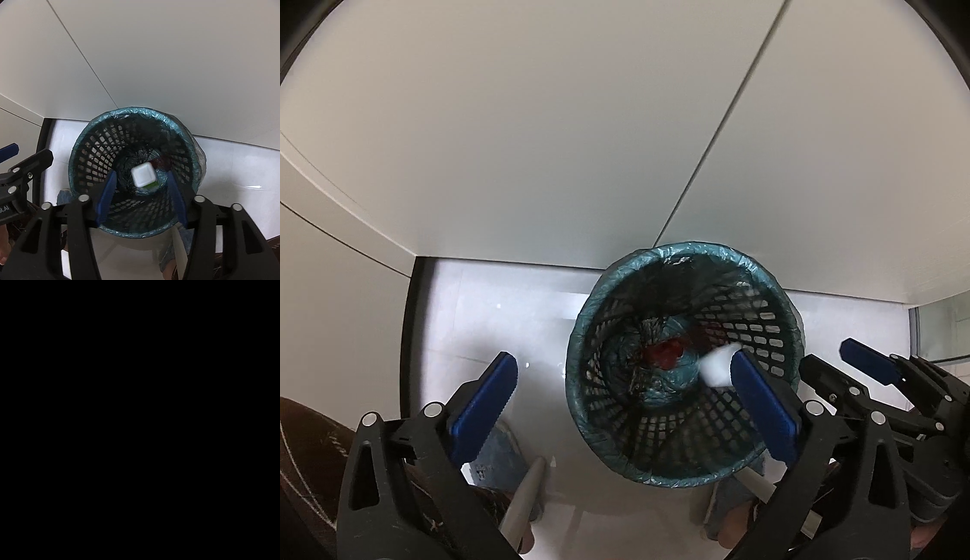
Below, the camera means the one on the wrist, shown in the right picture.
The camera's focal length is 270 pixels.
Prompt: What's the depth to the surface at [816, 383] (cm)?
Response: 11.6

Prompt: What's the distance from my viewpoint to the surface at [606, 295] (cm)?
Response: 27.0

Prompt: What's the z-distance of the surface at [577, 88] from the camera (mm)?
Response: 110

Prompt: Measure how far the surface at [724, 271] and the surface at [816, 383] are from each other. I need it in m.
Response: 0.207

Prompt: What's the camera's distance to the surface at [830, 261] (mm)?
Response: 288

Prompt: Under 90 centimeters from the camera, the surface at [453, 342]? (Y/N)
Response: Y

